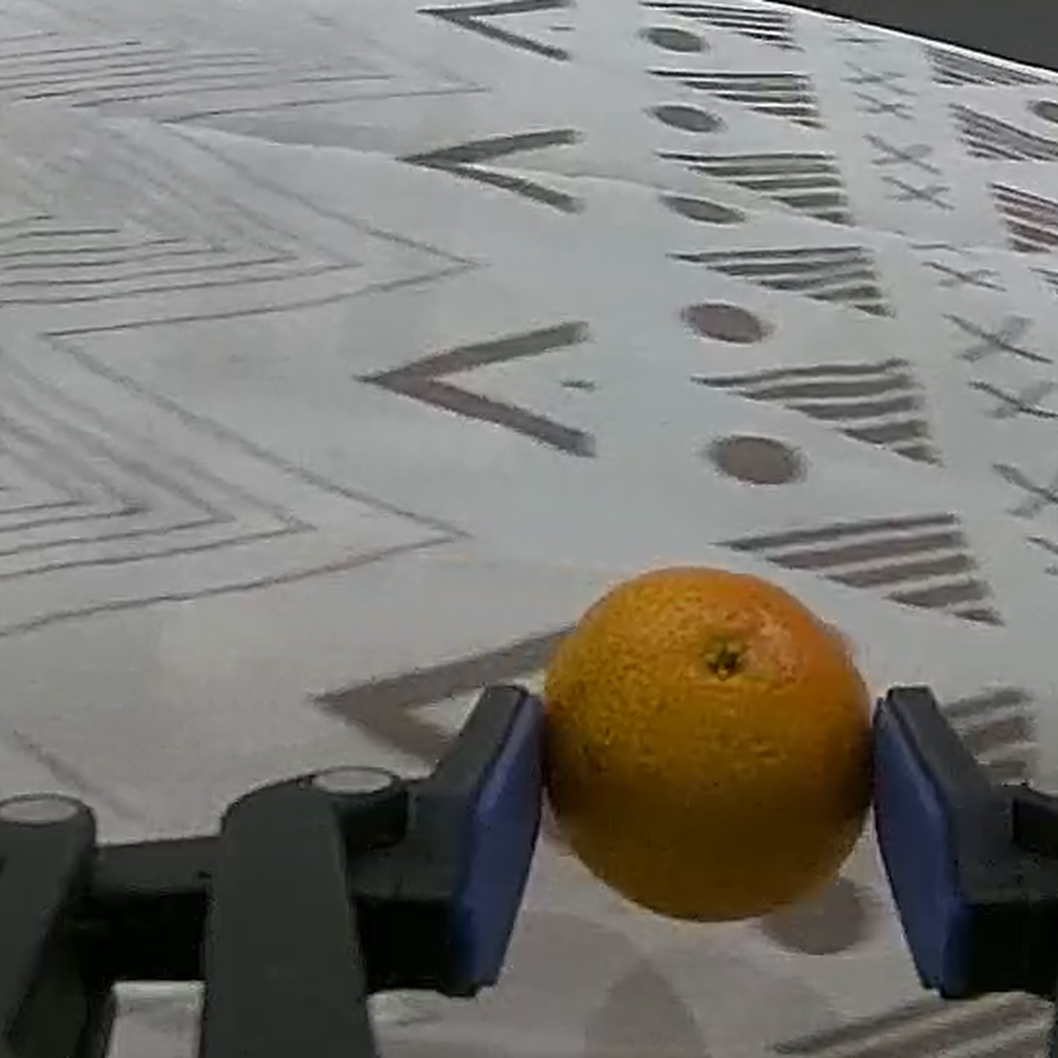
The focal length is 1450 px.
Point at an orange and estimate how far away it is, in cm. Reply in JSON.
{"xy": [704, 708], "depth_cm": 13.5}
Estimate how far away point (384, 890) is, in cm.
9.7
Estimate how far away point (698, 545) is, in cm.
24.9
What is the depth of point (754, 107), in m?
0.396
